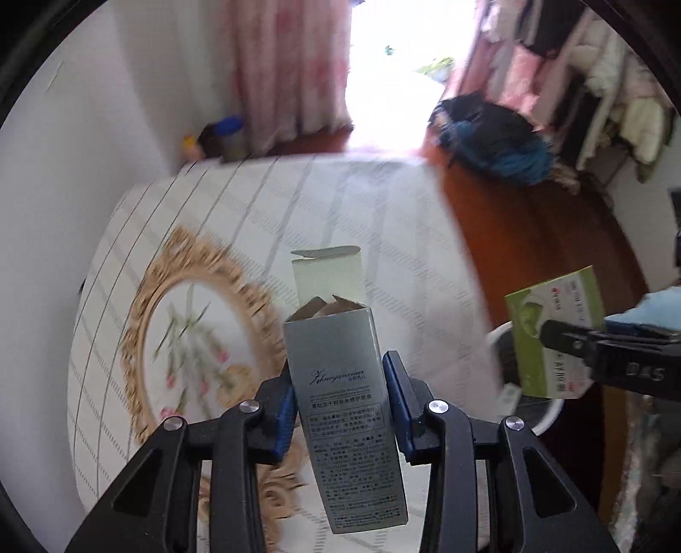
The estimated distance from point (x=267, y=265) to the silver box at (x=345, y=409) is 23.2 centimetres.
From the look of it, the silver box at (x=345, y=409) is 9.2 centimetres from the camera.
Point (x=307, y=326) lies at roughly 9.9 centimetres from the camera.
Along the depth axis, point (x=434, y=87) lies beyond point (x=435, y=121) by 44.3 centimetres.
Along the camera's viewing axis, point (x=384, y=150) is 109.1 centimetres out.
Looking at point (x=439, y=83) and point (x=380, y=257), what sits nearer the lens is point (x=380, y=257).
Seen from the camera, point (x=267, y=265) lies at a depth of 29.3 centimetres.
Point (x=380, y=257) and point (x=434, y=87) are 226.1 centimetres apart.
